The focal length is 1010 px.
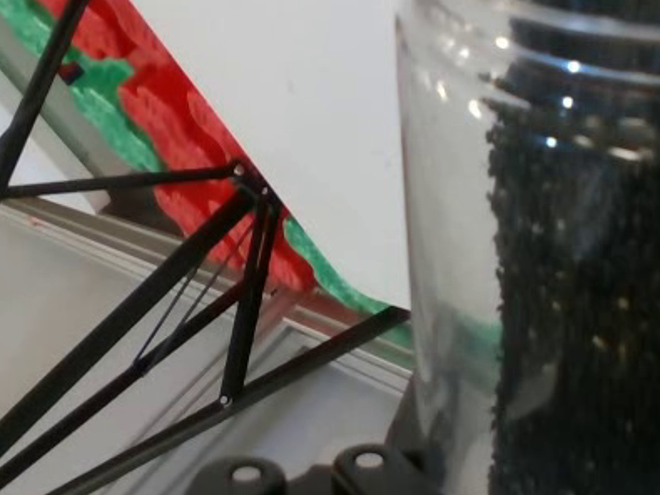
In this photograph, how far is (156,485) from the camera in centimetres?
106.0

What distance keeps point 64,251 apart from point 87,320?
253mm

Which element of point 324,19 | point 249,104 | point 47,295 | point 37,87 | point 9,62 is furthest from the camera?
point 47,295

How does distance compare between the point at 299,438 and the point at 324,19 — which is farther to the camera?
the point at 299,438

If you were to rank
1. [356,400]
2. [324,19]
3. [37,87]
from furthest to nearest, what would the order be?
[356,400] → [37,87] → [324,19]

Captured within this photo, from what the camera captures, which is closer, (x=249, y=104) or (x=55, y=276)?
(x=249, y=104)

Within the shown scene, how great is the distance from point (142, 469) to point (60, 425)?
17.6cm

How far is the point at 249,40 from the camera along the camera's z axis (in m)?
0.569

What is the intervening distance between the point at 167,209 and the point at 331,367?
11.53 inches

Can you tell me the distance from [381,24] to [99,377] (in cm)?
92.2

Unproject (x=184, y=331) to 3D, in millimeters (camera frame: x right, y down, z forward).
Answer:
(-144, 84, 1016)

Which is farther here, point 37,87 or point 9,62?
point 9,62

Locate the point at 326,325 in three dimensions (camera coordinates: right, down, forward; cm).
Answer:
(-0.3, 8.1, 105.8)

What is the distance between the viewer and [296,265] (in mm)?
1036

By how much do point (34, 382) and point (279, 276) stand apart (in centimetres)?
64.5

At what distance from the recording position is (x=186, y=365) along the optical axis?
1178 mm

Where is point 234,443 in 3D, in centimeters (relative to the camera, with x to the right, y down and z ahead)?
(-10.0, 20.8, 108.3)

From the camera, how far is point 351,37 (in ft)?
1.581

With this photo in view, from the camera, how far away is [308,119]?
594 mm

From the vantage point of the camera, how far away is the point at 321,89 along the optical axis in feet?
1.805

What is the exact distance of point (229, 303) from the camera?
41.39 inches

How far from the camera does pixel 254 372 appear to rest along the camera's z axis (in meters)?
1.109

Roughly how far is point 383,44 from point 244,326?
385 mm
